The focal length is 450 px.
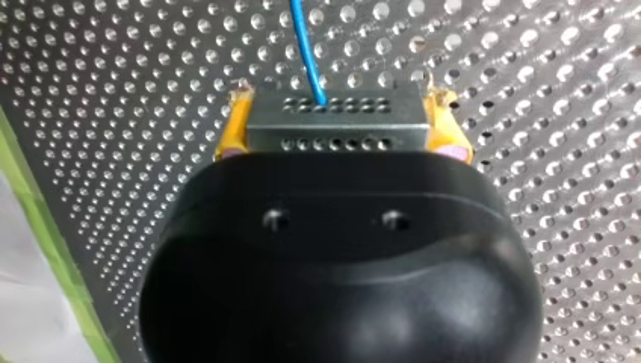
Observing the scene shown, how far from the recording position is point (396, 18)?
0.865 ft

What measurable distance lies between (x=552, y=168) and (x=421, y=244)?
9.63 inches

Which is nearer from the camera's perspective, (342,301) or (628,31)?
(342,301)

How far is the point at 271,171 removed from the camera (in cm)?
8.2

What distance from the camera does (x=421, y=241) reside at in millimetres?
67

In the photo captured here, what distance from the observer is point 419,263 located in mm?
65

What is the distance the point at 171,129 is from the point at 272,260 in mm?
312

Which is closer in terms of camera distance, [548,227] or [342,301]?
[342,301]

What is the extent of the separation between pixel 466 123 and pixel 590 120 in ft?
0.218

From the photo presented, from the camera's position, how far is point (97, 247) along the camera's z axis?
45.0 cm

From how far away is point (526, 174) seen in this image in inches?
11.12

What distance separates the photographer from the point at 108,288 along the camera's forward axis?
18.77 inches

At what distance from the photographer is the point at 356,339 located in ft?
0.199

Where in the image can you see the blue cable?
[307, 46]

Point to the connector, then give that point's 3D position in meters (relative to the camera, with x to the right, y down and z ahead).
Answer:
(337, 124), at (0.004, -0.014, 0.103)

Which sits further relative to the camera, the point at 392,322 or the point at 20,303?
the point at 20,303

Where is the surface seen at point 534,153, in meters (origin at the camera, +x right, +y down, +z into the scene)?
(0.130, -0.020, 0.275)

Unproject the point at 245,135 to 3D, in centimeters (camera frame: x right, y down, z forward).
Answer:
(-1.7, -1.2, 10.6)
